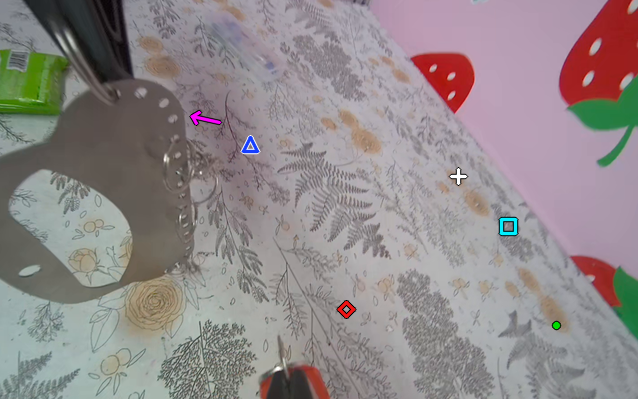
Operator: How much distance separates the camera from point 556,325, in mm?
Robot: 363 millimetres
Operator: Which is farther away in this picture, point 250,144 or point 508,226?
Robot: point 508,226
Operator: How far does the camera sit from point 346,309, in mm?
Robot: 263 millimetres
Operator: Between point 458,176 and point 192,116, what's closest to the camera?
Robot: point 192,116
